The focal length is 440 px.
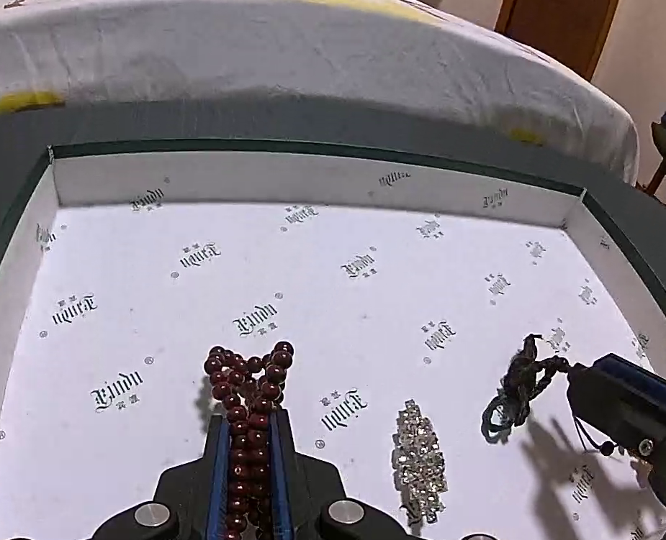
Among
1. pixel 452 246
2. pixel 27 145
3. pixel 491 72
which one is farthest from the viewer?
pixel 491 72

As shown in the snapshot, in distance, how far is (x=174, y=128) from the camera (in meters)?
0.313

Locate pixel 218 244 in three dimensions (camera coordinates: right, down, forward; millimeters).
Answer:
(-51, -12, 194)

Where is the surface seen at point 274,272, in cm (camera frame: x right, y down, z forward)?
(-2.5, 0.1, 18.9)

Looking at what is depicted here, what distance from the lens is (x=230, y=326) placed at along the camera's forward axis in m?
0.162

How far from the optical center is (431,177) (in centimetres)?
24.1

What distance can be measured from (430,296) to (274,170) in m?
0.097

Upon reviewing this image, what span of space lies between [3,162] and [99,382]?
0.215 m

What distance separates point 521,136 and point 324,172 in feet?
1.316

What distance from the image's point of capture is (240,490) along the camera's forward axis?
0.101 meters

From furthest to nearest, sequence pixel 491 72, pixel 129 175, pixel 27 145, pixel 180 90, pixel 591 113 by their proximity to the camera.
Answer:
pixel 591 113
pixel 491 72
pixel 180 90
pixel 27 145
pixel 129 175

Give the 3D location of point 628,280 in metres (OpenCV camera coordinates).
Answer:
(0.190, 0.000, 0.236)

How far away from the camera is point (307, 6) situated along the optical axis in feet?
1.250

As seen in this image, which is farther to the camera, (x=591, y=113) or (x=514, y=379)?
(x=591, y=113)

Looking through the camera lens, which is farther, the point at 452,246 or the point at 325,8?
the point at 325,8

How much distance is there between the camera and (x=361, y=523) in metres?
0.073

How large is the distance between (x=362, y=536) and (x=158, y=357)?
4.05 inches

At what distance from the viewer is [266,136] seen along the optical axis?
32.5 cm

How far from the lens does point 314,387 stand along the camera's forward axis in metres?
0.152

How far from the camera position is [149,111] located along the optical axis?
33.4 centimetres

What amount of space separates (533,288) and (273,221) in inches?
5.71

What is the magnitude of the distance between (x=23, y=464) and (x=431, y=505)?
13.3 centimetres
